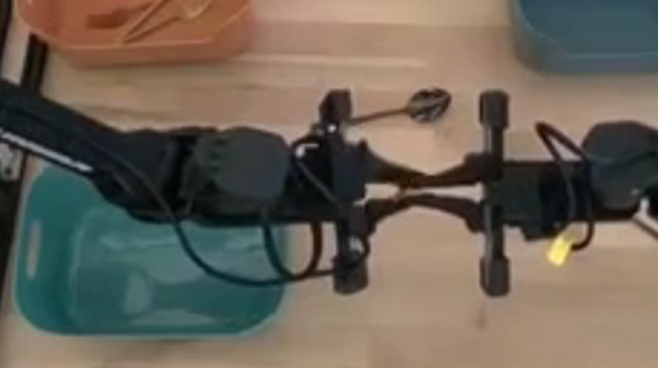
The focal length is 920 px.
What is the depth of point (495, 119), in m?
0.802
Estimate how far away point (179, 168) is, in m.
0.792
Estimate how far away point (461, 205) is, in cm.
81.1
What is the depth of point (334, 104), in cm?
83.5
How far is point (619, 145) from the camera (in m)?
0.736
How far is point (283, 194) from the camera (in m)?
0.800
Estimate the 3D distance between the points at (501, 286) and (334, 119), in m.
0.208
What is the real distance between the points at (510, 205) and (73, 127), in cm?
36.1
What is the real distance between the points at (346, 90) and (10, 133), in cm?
29.1
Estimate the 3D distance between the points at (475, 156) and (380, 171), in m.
0.091
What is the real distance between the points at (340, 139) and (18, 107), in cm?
25.7
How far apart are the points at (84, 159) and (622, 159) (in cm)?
43.3
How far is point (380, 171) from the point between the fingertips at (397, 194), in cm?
2.7
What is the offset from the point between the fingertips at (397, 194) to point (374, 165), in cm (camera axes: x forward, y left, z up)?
0.3, 2.1, 2.6
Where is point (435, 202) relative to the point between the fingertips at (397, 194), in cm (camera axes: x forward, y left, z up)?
-1.2, -3.3, -0.6
